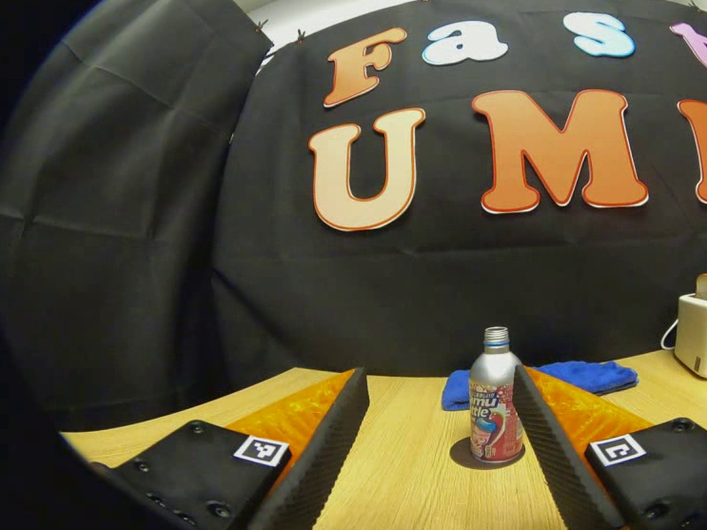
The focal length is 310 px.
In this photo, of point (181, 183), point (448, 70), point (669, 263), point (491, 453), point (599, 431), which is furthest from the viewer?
point (181, 183)

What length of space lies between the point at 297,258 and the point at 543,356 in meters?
0.619

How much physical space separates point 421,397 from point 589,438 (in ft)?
1.734

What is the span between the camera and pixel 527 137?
0.495m

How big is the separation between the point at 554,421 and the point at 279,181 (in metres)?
0.835

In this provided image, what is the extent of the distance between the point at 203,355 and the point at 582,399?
0.938 metres

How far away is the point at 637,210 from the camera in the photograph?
15.84 inches

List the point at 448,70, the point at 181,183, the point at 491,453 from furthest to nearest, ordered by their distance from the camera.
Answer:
1. the point at 181,183
2. the point at 448,70
3. the point at 491,453

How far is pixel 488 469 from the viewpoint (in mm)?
255

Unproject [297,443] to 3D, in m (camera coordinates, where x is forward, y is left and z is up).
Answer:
(0.081, 0.022, -0.064)

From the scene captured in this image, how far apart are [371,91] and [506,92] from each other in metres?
0.369

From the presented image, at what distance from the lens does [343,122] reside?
0.730 meters

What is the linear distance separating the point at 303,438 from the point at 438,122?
69.6 centimetres

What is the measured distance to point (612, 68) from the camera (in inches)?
14.93

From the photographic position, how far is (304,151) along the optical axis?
2.540ft

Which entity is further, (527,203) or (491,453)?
(527,203)

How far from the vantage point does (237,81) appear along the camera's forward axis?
0.983 m

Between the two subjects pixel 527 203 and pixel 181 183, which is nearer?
pixel 527 203

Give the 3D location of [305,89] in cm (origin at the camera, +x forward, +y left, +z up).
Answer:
(81.6, 19.1, 61.4)

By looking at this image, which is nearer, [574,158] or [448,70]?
[574,158]

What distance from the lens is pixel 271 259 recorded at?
780 mm

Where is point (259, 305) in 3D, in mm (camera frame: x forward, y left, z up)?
(801, 262, -126)

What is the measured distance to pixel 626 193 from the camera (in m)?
0.408
